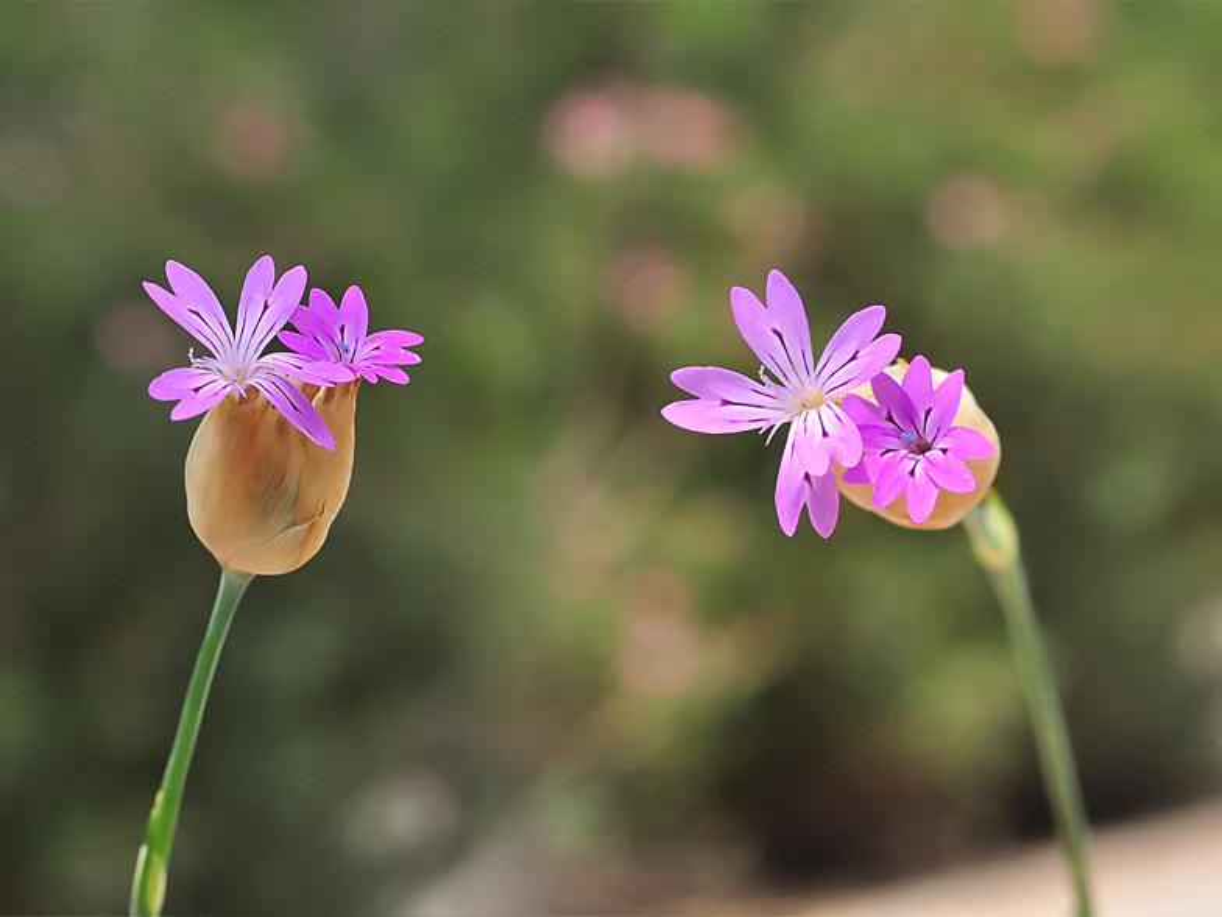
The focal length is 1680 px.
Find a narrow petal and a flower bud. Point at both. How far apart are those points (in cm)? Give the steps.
Narrow petal: at (725, 387), depth ≈ 10.9 cm
Flower bud: at (268, 481), depth ≈ 10.8 cm
Offset across the image ≈ 3.0 cm
Depth offset = 10.9 - 10.8 = 0.1 cm
Distance = sqrt(offset across the image^2 + depth offset^2) = sqrt(3.0^2 + 0.1^2) = 3.0 cm
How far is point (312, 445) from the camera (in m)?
0.11
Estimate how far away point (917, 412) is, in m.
0.11
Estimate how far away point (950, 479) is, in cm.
10.4
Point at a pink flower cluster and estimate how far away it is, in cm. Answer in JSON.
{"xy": [834, 412], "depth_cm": 10.7}
